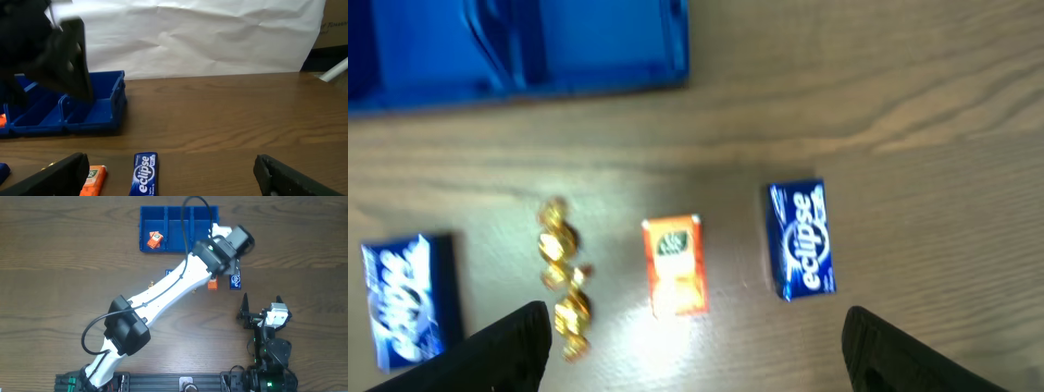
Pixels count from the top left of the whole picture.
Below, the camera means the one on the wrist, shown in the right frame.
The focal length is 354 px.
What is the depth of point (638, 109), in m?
0.25
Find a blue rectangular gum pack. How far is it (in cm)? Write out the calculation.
Position in the image: (802, 240)
Endpoints: (791, 182), (804, 296)
Apparent size = √((804 − 791)² + (296 − 182)²) = 115 px
Real size ≈ 7.6 cm
Distance = focal length × real size / apparent size = 354 × 7.6 / 115 = 23.4 cm
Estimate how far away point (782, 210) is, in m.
0.23
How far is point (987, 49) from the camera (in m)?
0.28
